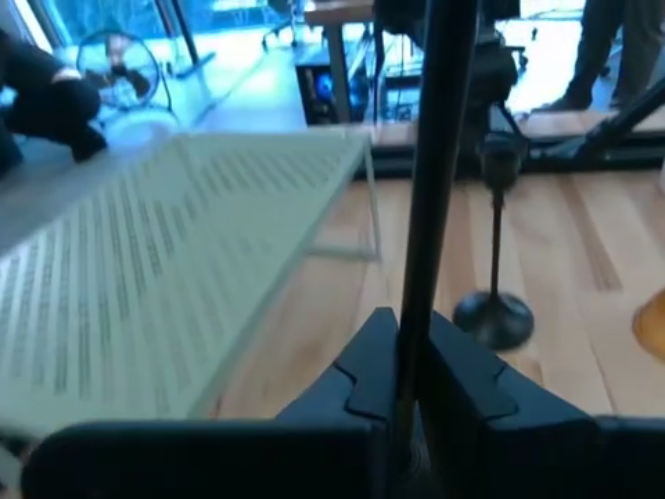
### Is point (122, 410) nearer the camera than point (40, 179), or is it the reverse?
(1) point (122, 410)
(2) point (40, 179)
(1)

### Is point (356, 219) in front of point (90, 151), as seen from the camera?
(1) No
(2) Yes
(2)

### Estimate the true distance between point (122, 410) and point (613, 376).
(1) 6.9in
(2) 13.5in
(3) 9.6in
(2)

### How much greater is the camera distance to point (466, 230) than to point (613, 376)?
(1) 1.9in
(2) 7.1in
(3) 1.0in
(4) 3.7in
(2)

